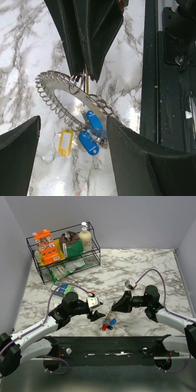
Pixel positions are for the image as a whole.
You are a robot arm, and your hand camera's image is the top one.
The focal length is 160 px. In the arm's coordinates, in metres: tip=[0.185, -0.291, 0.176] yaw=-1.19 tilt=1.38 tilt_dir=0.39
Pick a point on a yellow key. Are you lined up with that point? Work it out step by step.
Yellow key: at (65, 142)
Spot straight below the gripper: (83, 152)
Gap right in the image: about -0.032 m
Gap up in the image: about 0.019 m
Image right, in the arm's axes = (cos(yaw), sin(yaw)) = (cos(-1.19), sin(-1.19)) = (0.372, -0.928)
Image up, in the arm's axes = (-sin(yaw), cos(yaw)) = (0.928, 0.372)
Move = gap right * image right + gap up * image up = -0.032 * (0.372, -0.928) + 0.019 * (0.928, 0.372) = (0.006, 0.037) m
New position = tip + move = (0.185, -0.291) + (0.006, 0.037) = (0.191, -0.254) m
Length of the move = sqrt(0.006^2 + 0.037^2) = 0.037 m
Lined up (within 0.02 m)? 0.037 >= 0.02, so no
